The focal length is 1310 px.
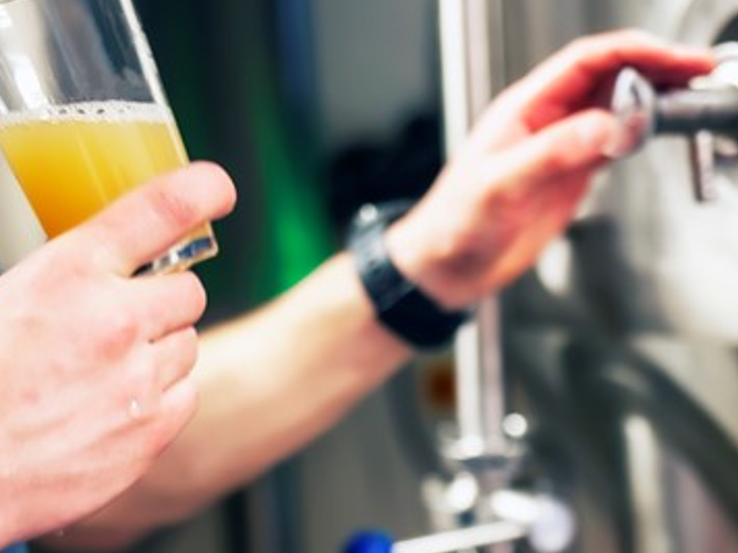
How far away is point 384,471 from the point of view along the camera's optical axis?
105 centimetres

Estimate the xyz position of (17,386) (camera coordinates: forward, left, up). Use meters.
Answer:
(0.50, 0.13, -0.04)

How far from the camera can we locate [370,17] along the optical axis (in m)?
1.01

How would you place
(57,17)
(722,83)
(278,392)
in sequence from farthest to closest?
1. (278,392)
2. (722,83)
3. (57,17)

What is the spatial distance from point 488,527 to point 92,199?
0.45 meters

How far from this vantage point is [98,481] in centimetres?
53

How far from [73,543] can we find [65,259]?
412mm

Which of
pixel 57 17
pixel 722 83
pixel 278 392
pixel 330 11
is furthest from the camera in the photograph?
pixel 330 11

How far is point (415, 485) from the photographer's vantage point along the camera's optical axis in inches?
40.9

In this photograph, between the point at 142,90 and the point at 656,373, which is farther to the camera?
the point at 656,373

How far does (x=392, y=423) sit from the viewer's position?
1038mm

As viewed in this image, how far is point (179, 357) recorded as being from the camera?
554 mm

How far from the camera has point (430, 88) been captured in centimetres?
101

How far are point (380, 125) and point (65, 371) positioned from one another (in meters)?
0.54

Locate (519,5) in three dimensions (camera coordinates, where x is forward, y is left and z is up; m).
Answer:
(0.92, -0.10, 0.19)

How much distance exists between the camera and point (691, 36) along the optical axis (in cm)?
77

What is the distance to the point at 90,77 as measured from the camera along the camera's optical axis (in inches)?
22.5

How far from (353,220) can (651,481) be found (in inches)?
12.6

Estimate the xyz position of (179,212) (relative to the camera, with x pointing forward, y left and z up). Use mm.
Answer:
(541, 78, 26)

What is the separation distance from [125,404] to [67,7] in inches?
6.8

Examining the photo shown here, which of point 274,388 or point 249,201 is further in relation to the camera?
point 249,201

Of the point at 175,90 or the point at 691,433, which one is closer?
the point at 691,433

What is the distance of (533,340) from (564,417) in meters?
0.06
